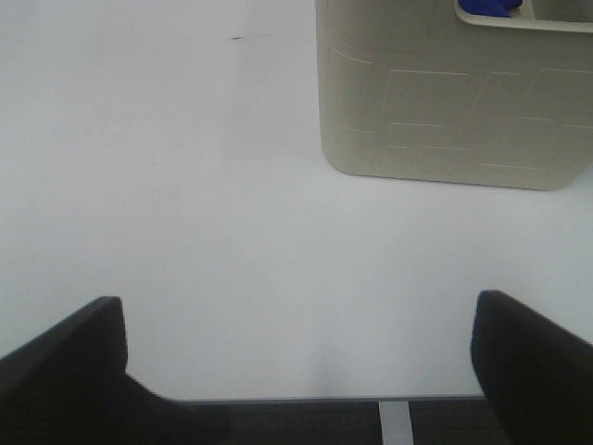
Has the spot at pixel <151, 144> got more than 20 centimetres of space between it and the camera? yep
Length of the straight line joining the spot at pixel <573, 343> and the spot at pixel <151, 144>? Report lengths in centimetres. 36.5
Depth of the spot at pixel <573, 343> from the viewer? Report lengths in centimetres. 9.2
Depth to the spot at pixel <129, 44>, please. Report lengths in centimetres. 46.7
